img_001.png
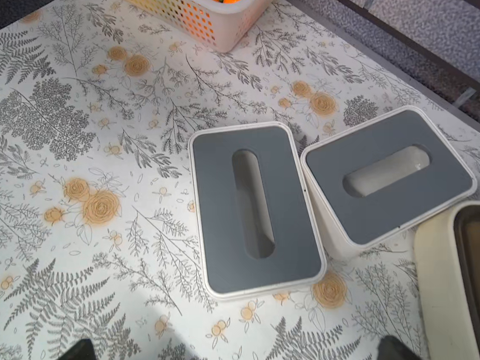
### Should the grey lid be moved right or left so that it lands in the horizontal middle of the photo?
Left.

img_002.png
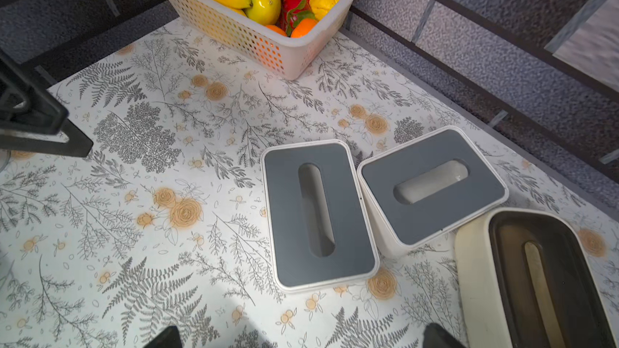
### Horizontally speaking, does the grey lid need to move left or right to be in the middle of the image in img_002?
Left.

